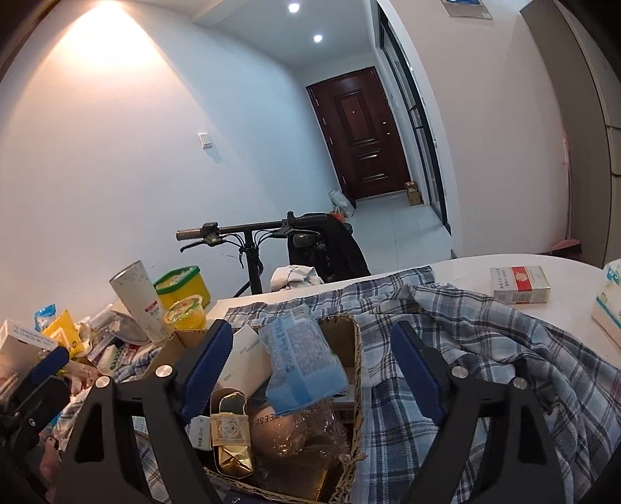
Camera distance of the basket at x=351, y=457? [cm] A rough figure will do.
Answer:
Approximately 8 centimeters.
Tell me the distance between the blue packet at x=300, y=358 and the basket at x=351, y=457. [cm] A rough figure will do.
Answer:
Somewhere around 6 centimeters.
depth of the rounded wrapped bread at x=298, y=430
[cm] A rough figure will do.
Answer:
I'd estimate 11 centimeters.
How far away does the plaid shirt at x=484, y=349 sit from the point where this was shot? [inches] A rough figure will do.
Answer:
Roughly 7 inches from the viewpoint.
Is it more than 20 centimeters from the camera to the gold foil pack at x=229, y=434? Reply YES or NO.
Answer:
NO
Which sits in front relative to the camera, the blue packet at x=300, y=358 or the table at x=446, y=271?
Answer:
The blue packet is closer.
